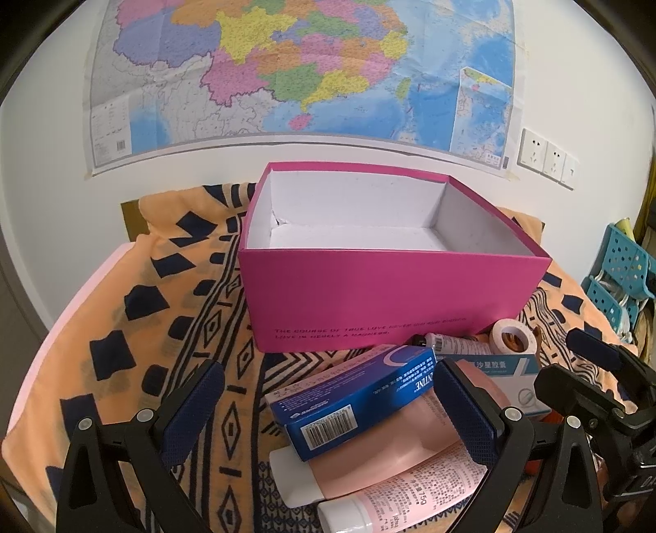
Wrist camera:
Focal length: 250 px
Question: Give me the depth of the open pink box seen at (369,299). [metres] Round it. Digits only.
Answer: 0.18

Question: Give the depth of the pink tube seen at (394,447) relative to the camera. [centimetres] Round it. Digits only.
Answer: 13

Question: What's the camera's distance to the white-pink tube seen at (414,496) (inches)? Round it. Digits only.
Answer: 4

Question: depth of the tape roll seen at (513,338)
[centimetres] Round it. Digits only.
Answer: 23

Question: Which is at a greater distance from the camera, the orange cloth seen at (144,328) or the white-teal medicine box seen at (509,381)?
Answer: orange cloth

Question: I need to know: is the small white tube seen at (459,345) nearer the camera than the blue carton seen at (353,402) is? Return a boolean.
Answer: false

